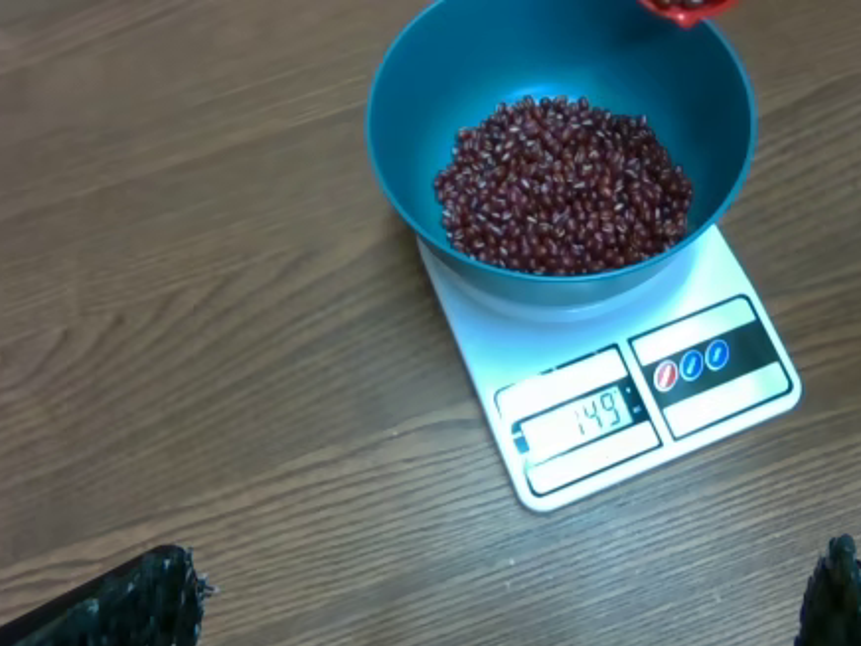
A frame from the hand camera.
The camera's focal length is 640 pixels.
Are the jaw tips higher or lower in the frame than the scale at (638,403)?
lower
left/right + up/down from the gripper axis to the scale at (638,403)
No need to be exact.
right by 6 cm and down by 9 cm
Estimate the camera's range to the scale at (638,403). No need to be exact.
approx. 32 cm
